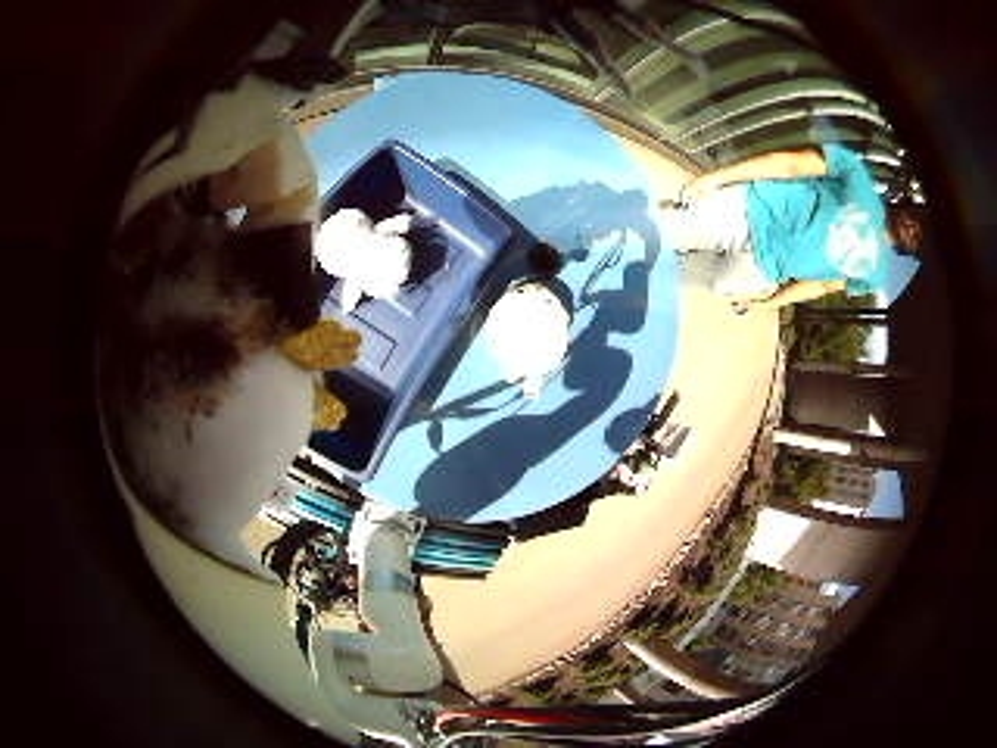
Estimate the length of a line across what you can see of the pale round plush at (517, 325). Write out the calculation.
Actual size ≈ 12.4 cm
Edge pixels: (494, 306), (558, 360)
Apparent size = √((558 − 494)² + (360 − 306)²) = 84 px
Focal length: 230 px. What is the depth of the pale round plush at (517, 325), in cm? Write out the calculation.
Depth = focal length × actual size ÷ apparent size = 230 × 12.4 ÷ 84 = 34.0 cm
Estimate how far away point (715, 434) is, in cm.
280.4
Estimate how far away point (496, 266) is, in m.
0.301
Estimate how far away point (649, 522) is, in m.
2.172
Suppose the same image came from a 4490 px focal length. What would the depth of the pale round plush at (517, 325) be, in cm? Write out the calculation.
Depth = focal length × actual size ÷ apparent size = 4490 × 12.4 ÷ 84 = 662.8 cm
